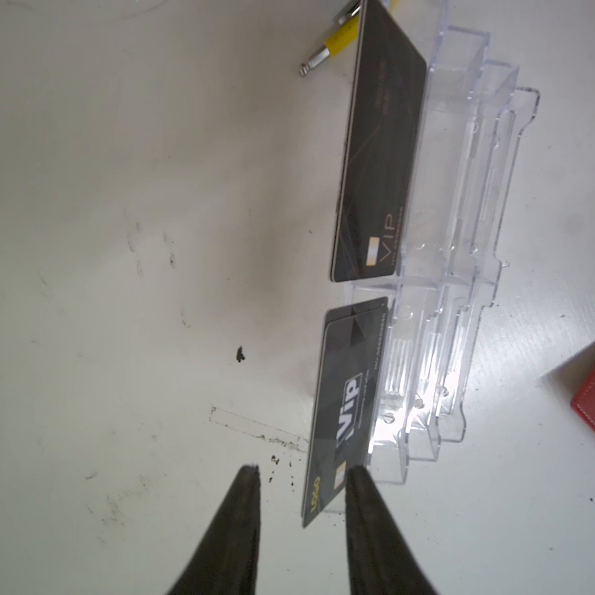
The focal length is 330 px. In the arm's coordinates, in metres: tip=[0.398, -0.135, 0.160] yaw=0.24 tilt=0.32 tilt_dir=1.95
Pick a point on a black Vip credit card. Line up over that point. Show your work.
Black Vip credit card: pixel (343, 410)
Where the gripper would land: (309, 421)
Gap right in the image: about 0.015 m
Gap up in the image: about -0.003 m
Image right, in the arm's axes = (cos(yaw), sin(yaw)) = (cos(0.24), sin(0.24)) = (0.971, 0.238)
Image up, in the arm's axes = (-sin(yaw), cos(yaw)) = (-0.238, 0.971)
Move = gap right * image right + gap up * image up = 0.015 * (0.971, 0.238) + (-0.003) * (-0.238, 0.971) = (0.015, 0.001) m
Target = tip + move = (0.398, -0.135) + (0.015, 0.001) = (0.413, -0.134) m
Length of the move = sqrt(0.015^2 + 0.001^2) = 0.015 m
Already lined up (within 0.02 m)? 0.015 < 0.02, so yes
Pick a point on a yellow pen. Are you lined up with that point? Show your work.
Yellow pen: pixel (347, 33)
Where the gripper would land: (309, 421)
Gap right in the image: about 0.020 m
Gap up in the image: about 0.177 m
Image right, in the arm's axes = (cos(yaw), sin(yaw)) = (cos(0.24), sin(0.24)) = (0.971, 0.238)
Image up, in the arm's axes = (-sin(yaw), cos(yaw)) = (-0.238, 0.971)
Move = gap right * image right + gap up * image up = 0.020 * (0.971, 0.238) + 0.177 * (-0.238, 0.971) = (-0.023, 0.177) m
Target = tip + move = (0.398, -0.135) + (-0.023, 0.177) = (0.375, 0.042) m
Length of the move = sqrt((-0.023)^2 + 0.177^2) = 0.178 m
Lined up (within 0.02 m)? 0.178 >= 0.02, so no
